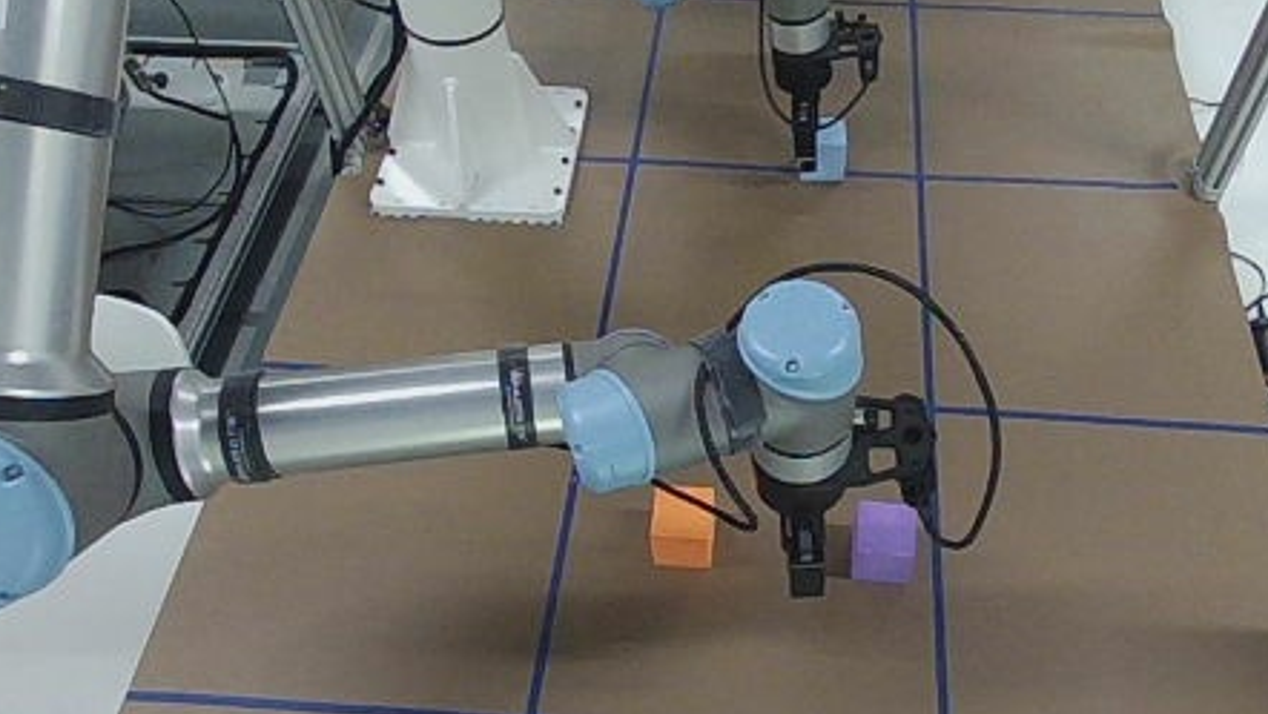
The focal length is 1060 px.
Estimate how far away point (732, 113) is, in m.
1.543
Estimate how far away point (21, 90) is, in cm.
54.3
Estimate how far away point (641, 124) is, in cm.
152.5
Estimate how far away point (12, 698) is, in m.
1.439
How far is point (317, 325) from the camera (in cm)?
129.9
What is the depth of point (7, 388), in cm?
55.9
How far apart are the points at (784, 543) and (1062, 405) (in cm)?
54.6
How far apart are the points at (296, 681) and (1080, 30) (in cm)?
143.6
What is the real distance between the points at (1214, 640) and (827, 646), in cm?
39.1
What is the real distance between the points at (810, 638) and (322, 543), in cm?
52.7
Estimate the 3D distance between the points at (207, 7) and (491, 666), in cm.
284.9
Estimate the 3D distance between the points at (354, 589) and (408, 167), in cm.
62.9
